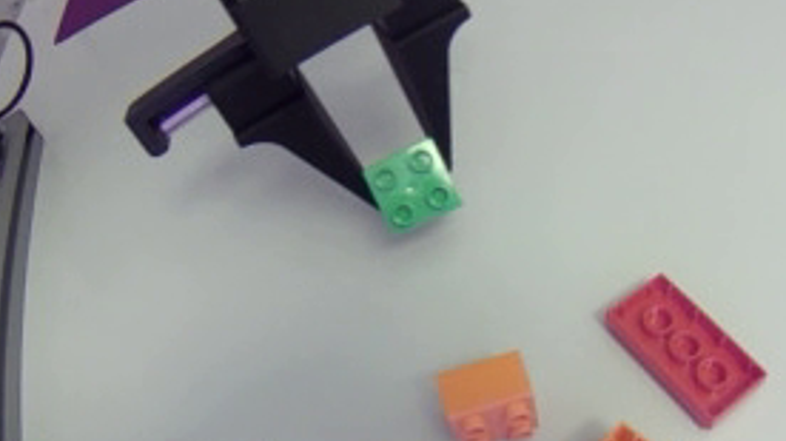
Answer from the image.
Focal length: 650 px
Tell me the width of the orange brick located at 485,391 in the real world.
3.0 cm
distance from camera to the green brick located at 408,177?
26.0 cm
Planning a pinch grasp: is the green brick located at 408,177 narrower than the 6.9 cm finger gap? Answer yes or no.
yes
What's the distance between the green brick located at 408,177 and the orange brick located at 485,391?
9.4 cm
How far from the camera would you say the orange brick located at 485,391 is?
22.7 cm
